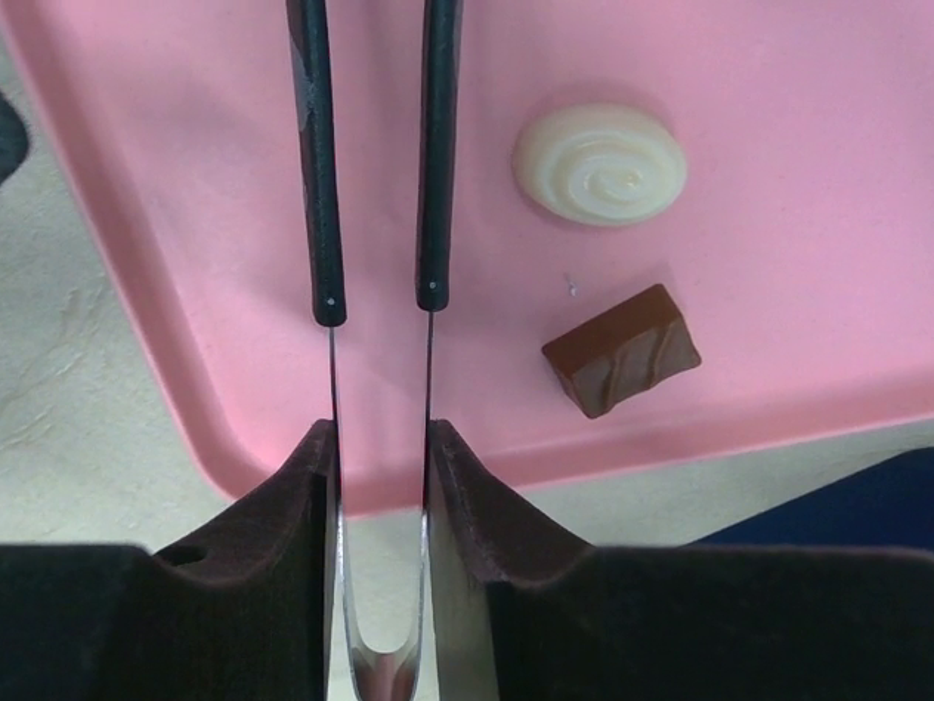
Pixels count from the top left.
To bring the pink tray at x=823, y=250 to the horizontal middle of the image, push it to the left.
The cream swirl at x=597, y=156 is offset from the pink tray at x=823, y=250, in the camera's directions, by 7.0 cm left, 1.4 cm up and 3.1 cm back.
